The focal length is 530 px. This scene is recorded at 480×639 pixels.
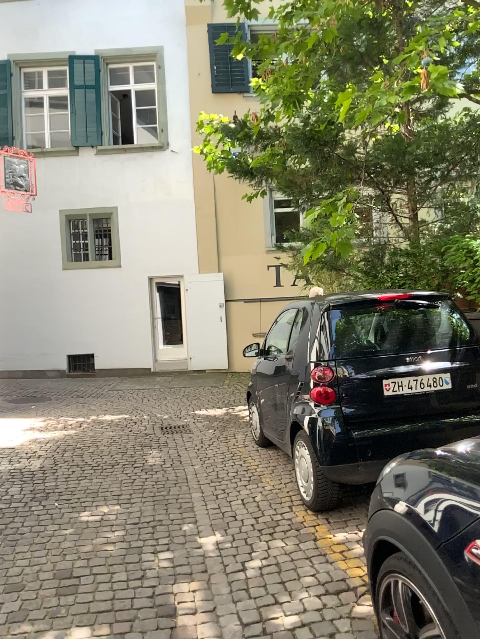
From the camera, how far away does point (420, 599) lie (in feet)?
5.49

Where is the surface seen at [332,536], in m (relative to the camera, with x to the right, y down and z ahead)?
(0.57, 1.36, 3.31)

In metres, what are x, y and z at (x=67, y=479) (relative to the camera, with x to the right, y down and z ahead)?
(-1.52, 1.42, 4.67)

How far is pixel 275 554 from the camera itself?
3.13 m

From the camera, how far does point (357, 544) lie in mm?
3170

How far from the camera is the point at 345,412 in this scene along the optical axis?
355 cm

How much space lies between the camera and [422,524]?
5.53 feet

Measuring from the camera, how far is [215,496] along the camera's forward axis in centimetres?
420

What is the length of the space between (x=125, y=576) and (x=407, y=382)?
85.4 inches

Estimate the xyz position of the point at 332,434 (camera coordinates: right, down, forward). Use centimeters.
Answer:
(60, 77, 350)

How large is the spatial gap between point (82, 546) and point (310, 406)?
5.71 ft

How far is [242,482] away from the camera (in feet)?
14.8

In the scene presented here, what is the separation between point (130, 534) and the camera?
11.6 feet

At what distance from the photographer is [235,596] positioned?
107 inches
